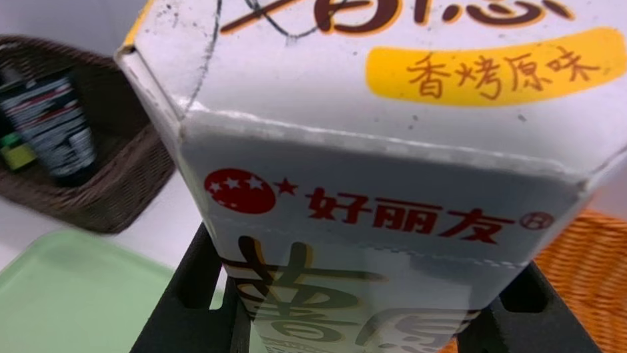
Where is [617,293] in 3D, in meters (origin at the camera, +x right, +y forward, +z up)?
(0.275, 0.389, -0.107)

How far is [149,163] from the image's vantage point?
1.435ft

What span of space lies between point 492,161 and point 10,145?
0.550 meters

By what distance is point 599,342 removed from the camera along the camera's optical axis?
37.3 cm

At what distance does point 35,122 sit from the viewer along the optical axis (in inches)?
16.13

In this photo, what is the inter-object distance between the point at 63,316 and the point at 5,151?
8.20 inches

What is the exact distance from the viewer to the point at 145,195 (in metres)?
0.467

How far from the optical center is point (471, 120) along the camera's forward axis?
0.049 m

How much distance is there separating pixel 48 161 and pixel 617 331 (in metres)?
0.561

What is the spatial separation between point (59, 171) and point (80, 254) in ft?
0.288

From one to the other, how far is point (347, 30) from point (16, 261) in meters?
0.493

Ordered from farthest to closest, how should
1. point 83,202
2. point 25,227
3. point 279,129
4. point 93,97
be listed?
point 93,97
point 25,227
point 83,202
point 279,129

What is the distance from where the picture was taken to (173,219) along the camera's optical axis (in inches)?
18.88

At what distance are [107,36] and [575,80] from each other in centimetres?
52.8

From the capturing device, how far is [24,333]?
0.373 meters

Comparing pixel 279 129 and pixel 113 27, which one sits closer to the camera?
pixel 279 129

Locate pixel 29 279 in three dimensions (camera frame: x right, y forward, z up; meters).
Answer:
(-0.278, 0.413, -0.101)

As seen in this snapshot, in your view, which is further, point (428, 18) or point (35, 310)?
point (35, 310)

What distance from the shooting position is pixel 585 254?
384 millimetres

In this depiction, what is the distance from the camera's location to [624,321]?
389mm

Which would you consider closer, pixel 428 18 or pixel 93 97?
pixel 428 18

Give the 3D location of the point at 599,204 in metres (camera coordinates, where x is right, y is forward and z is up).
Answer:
(0.250, 0.379, -0.025)

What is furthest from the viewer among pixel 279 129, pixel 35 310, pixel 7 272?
pixel 7 272
